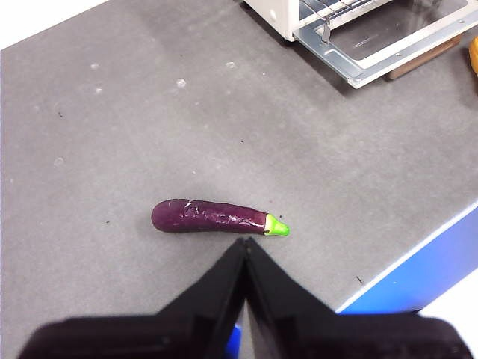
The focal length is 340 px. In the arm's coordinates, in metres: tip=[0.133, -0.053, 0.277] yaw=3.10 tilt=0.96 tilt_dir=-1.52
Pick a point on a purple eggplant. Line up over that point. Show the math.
Purple eggplant: at (216, 218)
Going straight down, the gripper lands at: (282, 358)
Gap right in the image: about -0.065 m
Gap up in the image: about 0.141 m
Image right, in the arm's axes = (cos(yaw), sin(yaw)) = (cos(3.10), sin(3.10)) = (-0.999, 0.042)
Image up, in the arm's axes = (-sin(yaw), cos(yaw)) = (-0.042, -0.999)
Move = gap right * image right + gap up * image up = -0.065 * (-0.999, 0.042) + 0.141 * (-0.042, -0.999) = (0.059, -0.144) m
Goal = tip + move = (0.133, -0.053) + (0.059, -0.144) = (0.192, -0.197) m
Length of the move = sqrt(0.059^2 + (-0.144)^2) = 0.156 m
Lined up before the move (within 0.02 m)? 0.156 >= 0.02, so no
